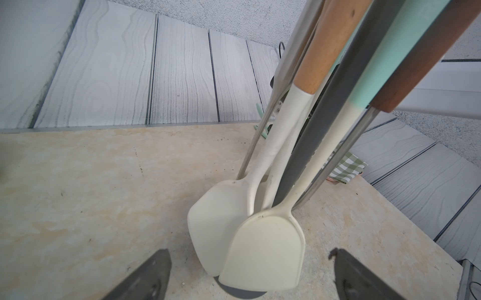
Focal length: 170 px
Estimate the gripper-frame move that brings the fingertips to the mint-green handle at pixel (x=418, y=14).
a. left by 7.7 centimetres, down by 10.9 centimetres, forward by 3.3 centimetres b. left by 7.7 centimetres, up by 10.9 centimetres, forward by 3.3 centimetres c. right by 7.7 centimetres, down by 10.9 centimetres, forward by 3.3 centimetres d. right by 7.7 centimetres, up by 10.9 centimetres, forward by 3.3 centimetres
d
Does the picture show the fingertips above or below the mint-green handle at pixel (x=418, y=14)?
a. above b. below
b
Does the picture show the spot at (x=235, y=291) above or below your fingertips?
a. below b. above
a
